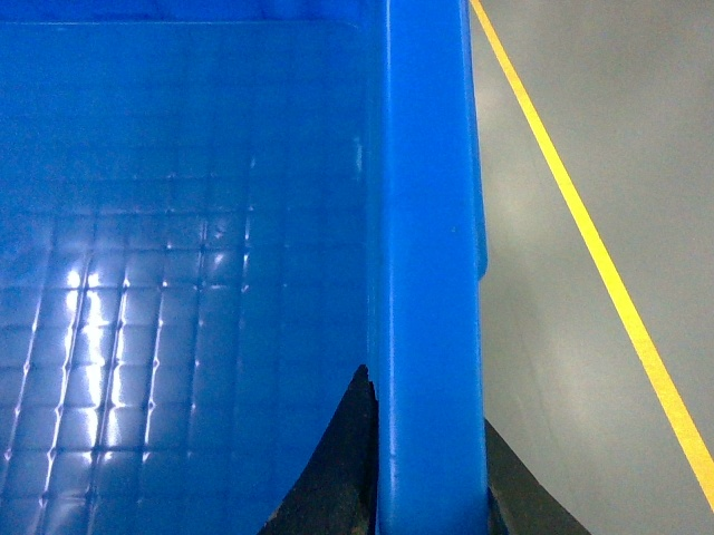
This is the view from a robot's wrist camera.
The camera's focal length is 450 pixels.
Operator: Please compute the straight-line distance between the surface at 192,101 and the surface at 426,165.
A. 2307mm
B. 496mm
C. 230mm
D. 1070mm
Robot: C
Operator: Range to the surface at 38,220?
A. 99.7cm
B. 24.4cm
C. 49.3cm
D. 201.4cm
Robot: B
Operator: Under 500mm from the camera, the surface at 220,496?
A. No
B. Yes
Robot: B
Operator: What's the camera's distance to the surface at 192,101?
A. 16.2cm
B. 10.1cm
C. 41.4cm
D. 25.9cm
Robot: D
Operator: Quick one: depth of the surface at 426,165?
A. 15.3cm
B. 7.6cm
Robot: B
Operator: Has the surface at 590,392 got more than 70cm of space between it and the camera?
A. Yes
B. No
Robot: A
